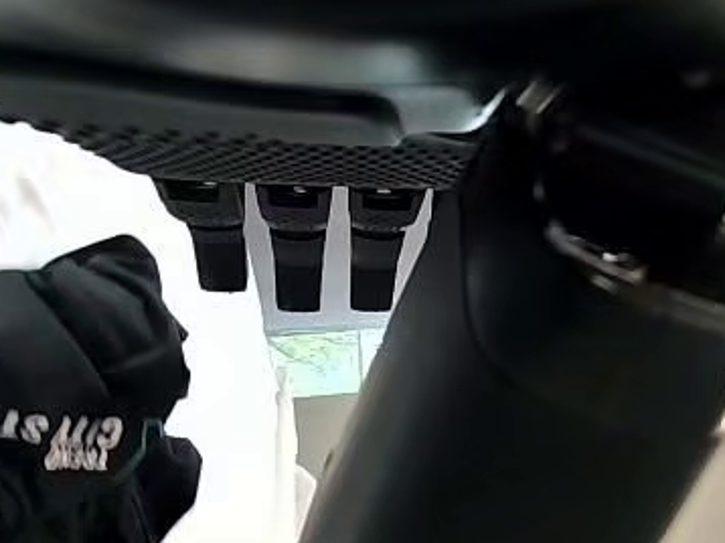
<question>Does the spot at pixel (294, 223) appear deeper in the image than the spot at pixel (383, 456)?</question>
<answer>yes</answer>
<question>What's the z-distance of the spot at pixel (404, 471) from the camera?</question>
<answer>7 cm</answer>
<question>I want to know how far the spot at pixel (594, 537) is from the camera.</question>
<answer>7 cm</answer>
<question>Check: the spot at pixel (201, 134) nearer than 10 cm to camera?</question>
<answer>yes</answer>
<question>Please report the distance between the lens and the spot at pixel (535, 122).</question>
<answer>6 cm</answer>
